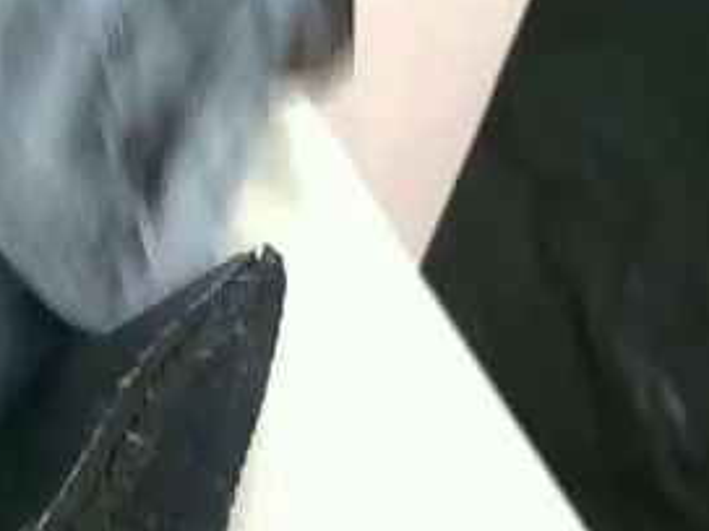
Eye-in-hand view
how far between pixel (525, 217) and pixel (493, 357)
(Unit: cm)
5
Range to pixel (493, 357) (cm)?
41
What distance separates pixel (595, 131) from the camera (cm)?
38
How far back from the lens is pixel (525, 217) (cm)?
40
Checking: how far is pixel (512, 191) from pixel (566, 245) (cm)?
3
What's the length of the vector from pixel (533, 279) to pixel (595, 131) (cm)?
6
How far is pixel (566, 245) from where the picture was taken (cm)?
39
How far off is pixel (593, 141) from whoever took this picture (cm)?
38
